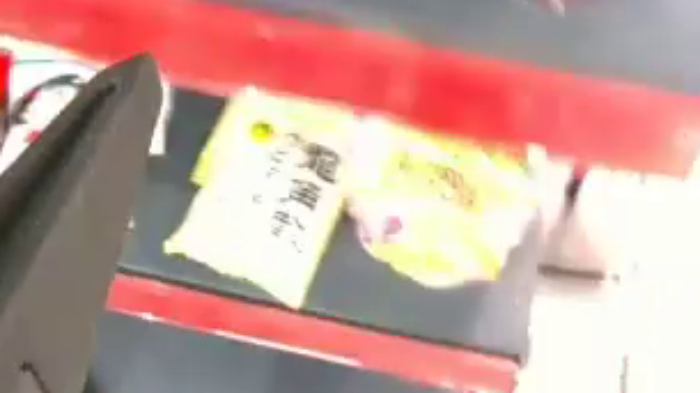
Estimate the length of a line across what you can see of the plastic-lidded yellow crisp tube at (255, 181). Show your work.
Real size ≈ 14.9 cm
Endpoints: (199, 157), (338, 217)
Size in pixels = √((338 − 199)² + (217 − 157)²) = 151 px
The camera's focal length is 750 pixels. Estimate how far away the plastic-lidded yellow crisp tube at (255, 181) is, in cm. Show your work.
Depth = focal length × real size / size in pixels = 750 × 14.9 / 151 = 74.0 cm
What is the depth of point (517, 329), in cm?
66.5
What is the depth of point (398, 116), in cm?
32.3
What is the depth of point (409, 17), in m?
0.31
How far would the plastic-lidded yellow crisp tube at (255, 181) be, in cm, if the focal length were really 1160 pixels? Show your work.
Depth = focal length × real size / size in pixels = 1160 × 14.9 / 151 = 114.5 cm
